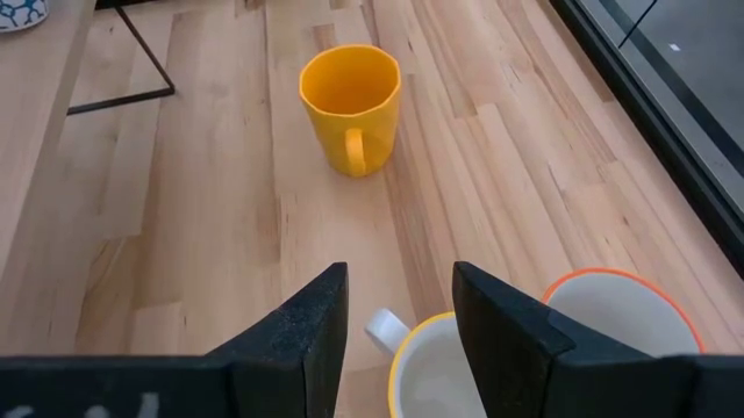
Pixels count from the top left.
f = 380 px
The yellow dotted mug at pixel column 350, row 77 stays put; if you carried the orange-rimmed white mug at pixel column 606, row 297 there, would you move it right or left across the image?
(A) right
(B) left
B
Can you confirm whether the yellow dotted mug at pixel column 350, row 77 is narrower than 5cm?
(A) Yes
(B) No
B
Going by the photo, to move the orange-rimmed white mug at pixel column 606, row 297 to where the yellow-rimmed white mug at pixel column 433, row 390 is, would you go right or left?
(A) right
(B) left
B
